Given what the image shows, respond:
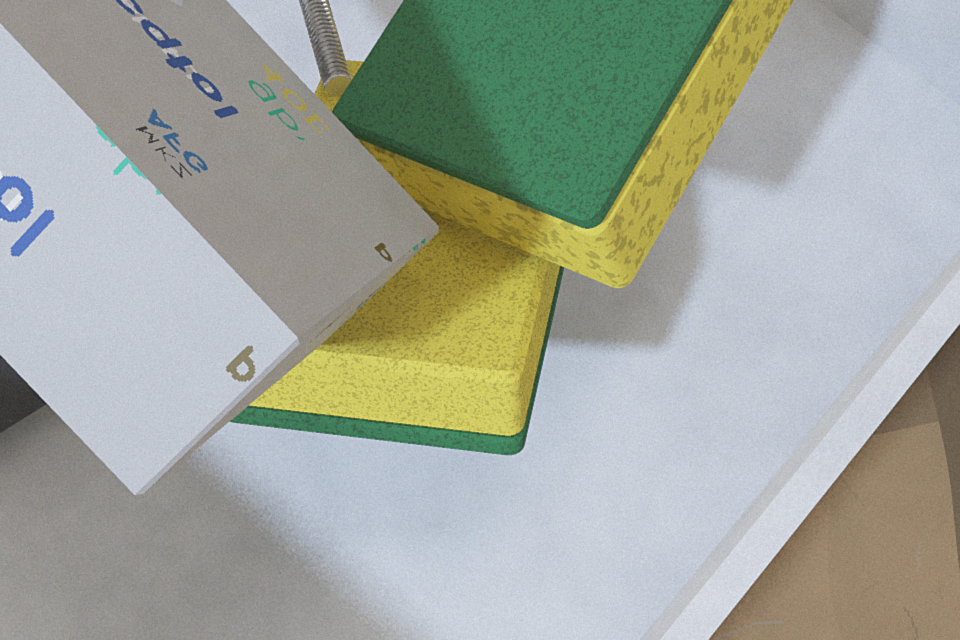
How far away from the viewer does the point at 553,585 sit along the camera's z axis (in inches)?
16.24

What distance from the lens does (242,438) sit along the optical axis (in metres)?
0.422

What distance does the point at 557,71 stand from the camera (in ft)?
1.076

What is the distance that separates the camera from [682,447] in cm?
43.0

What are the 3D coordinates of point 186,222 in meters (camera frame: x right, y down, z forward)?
(-0.045, -0.015, 0.231)

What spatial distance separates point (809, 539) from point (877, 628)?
0.030 meters

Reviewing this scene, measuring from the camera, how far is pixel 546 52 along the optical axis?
33.1cm

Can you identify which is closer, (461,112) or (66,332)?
(66,332)

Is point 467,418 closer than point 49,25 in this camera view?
No

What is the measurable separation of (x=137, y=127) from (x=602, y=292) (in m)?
0.226

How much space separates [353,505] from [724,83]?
0.157 m

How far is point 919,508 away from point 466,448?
15.6 cm

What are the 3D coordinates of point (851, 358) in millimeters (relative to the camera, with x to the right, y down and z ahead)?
(109, 11, 444)

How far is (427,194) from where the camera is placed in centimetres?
35.2

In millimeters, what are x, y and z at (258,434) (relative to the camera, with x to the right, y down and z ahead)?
(-62, 32, 423)

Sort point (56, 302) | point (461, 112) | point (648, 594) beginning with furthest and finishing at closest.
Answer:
point (648, 594) → point (461, 112) → point (56, 302)

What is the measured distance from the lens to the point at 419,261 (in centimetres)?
35.3

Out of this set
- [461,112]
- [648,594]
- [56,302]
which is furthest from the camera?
[648,594]

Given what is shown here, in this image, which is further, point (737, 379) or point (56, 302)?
point (737, 379)

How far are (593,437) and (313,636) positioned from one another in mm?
95

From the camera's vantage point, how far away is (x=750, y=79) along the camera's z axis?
0.478 meters

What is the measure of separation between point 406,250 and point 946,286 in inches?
3.99

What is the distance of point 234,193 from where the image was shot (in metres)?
0.252
